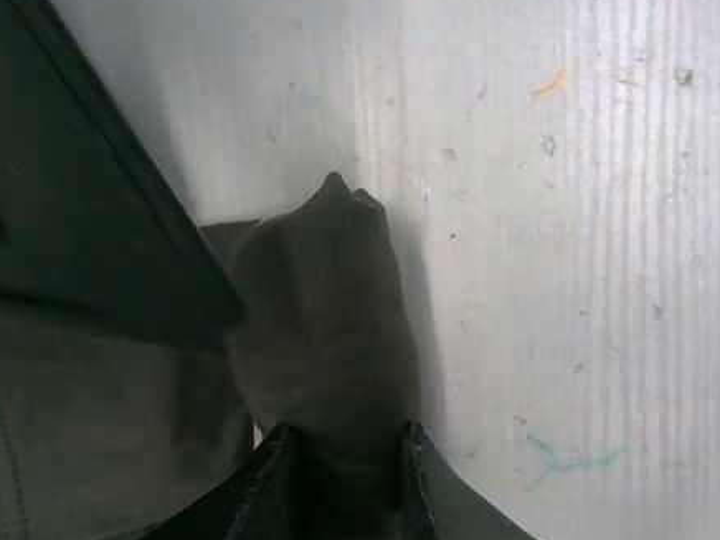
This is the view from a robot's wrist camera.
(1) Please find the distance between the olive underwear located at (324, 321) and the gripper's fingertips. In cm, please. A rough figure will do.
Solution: 3 centimeters
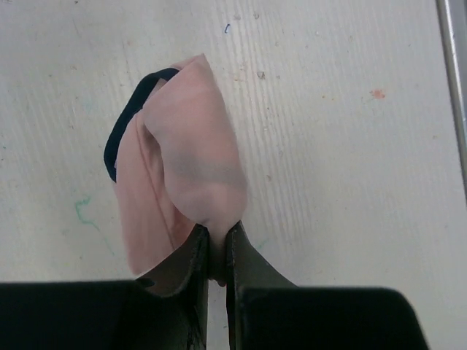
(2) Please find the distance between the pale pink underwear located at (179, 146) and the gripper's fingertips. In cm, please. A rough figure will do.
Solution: 5 centimeters
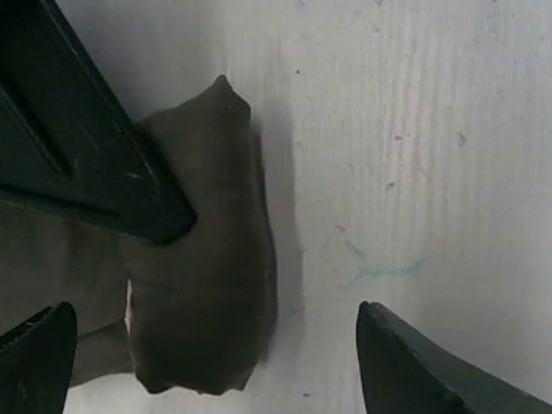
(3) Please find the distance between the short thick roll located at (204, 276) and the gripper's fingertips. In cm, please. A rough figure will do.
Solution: 3 centimeters
